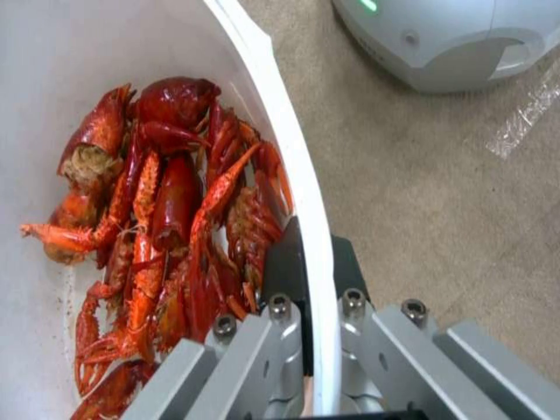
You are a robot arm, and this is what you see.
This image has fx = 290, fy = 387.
how far away is the shrimp at 169,216 from the camera in this shot
Use mm. No need to be exact.
Answer: 192 mm.
Check whether the distance from the camera to the point at 479,268 is below 1000 mm. Return a boolean.
Answer: True
Say the depth of the point at 504,197. Use mm. No need to be exact.
Answer: 602 mm.
Of the two, the point at 427,90 and the point at 92,335, which is closest to the camera?
Answer: The point at 92,335.
Please tell me the depth of the point at 413,178 as seen from the camera. Use mm. No need to be exact.
Answer: 660 mm.
